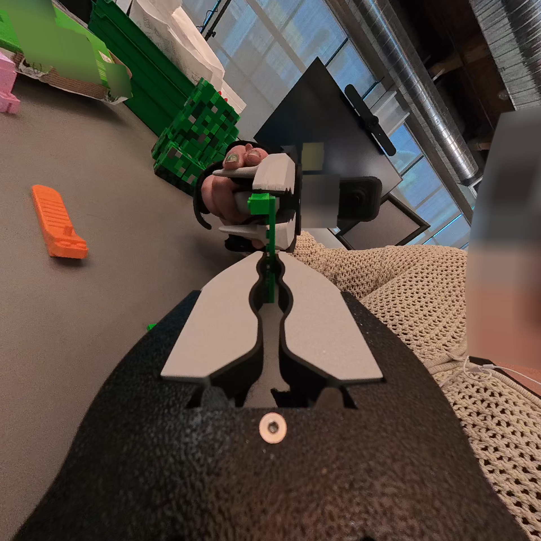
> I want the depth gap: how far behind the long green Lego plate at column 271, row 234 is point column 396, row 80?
~2867 mm
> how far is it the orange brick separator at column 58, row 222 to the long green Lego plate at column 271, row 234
~145 mm
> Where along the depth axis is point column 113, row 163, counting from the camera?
~272 mm
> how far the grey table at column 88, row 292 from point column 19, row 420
~71 mm
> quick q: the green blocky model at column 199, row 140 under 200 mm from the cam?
no
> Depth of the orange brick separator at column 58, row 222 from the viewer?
~151 mm
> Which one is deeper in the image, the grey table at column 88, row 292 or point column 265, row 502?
the grey table at column 88, row 292
